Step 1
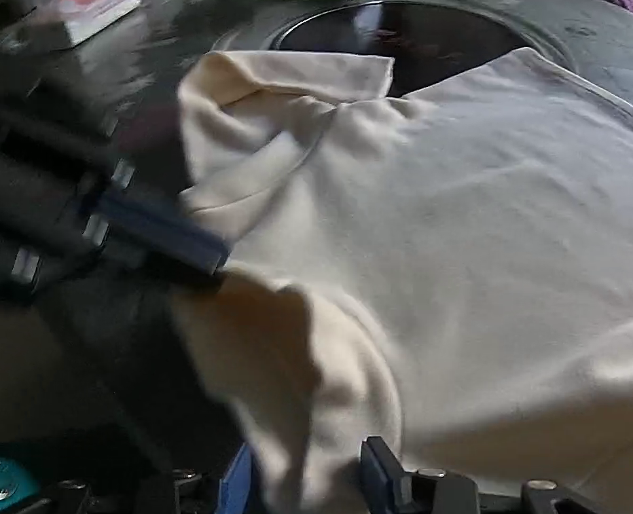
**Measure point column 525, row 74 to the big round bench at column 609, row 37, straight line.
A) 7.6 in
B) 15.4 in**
A) 7.6 in

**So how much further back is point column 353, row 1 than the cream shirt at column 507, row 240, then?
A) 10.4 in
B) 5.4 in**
A) 10.4 in

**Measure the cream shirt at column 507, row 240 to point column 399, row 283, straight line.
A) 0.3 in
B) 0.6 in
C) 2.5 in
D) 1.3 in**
C) 2.5 in

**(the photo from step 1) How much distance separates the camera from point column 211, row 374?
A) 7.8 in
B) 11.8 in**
A) 7.8 in

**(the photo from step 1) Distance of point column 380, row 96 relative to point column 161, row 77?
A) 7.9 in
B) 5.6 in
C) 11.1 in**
A) 7.9 in

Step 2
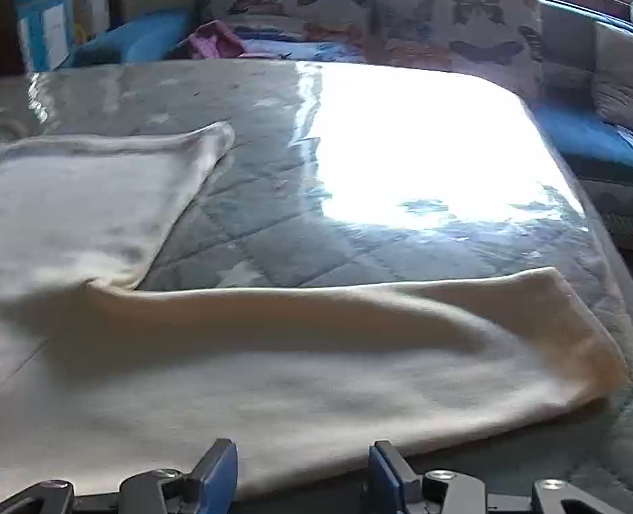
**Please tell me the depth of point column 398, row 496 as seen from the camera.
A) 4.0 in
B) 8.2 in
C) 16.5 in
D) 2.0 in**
A) 4.0 in

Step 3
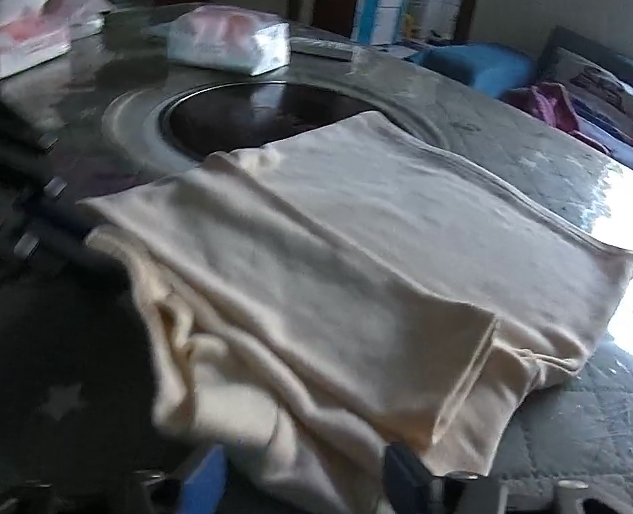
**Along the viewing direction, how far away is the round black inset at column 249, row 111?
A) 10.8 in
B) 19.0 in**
B) 19.0 in

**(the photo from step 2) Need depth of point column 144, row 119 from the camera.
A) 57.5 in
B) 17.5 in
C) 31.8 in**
B) 17.5 in

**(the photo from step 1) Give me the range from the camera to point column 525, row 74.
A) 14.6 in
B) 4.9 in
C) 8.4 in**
A) 14.6 in

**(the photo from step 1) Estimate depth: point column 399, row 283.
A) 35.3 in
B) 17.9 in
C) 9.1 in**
C) 9.1 in

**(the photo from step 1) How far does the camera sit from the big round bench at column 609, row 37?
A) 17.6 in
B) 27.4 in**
A) 17.6 in

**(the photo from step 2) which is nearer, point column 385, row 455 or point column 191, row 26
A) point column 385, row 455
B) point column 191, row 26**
A) point column 385, row 455

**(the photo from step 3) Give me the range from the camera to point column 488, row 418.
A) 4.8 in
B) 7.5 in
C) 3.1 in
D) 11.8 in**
B) 7.5 in

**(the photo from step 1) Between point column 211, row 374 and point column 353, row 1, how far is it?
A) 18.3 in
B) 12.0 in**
A) 18.3 in

